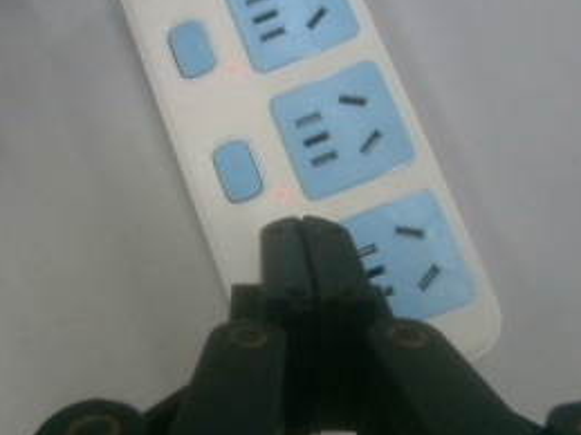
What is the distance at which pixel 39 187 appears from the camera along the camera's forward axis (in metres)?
0.17

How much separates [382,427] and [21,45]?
7.43 inches

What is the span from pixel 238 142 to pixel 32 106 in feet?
0.30

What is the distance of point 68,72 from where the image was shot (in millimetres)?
179

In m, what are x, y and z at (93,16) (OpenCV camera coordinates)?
(-0.076, -0.077, 0.182)

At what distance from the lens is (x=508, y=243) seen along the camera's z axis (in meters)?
0.17

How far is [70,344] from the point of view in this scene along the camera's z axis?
168mm

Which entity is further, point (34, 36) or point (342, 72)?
point (34, 36)

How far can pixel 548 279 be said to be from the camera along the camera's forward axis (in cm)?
16.6

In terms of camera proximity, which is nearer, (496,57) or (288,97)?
(288,97)

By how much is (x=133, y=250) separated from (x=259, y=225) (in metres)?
0.06

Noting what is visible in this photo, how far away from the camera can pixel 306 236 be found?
4.18 inches

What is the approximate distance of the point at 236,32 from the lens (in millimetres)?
149

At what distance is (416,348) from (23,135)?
16.7cm

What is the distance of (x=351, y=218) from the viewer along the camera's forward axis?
141 mm

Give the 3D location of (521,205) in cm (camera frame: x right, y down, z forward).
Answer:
(7.7, -0.4, 16.9)

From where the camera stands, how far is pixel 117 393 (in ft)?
0.54

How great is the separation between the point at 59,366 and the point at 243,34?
12.9 cm

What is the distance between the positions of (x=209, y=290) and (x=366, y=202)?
0.210 feet

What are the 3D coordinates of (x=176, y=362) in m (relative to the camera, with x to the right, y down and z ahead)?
(-0.040, 0.050, 0.166)

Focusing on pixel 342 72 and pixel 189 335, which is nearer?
pixel 342 72
